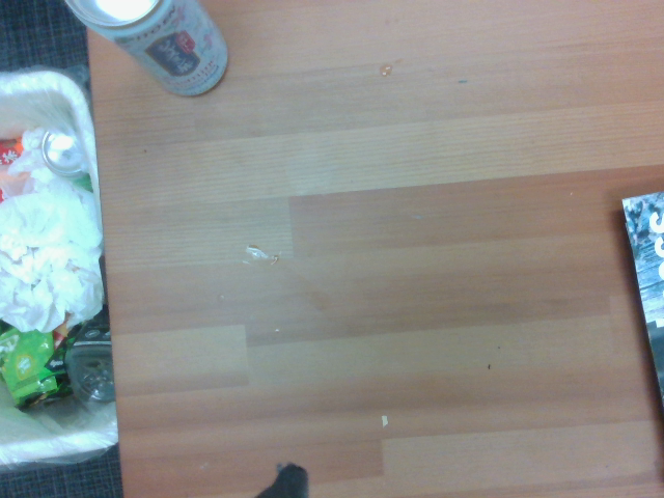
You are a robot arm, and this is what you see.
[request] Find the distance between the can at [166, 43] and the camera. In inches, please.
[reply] That's 13.5 in.
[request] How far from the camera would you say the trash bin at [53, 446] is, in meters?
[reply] Approximately 0.570 m.
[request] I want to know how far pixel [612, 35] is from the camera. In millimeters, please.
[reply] About 445 mm.
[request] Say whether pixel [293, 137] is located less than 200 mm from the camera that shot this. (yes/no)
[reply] No
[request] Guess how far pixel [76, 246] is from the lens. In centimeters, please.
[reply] It's about 63.1 cm away.
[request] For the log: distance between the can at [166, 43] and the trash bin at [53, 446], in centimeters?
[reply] approx 40.3 cm
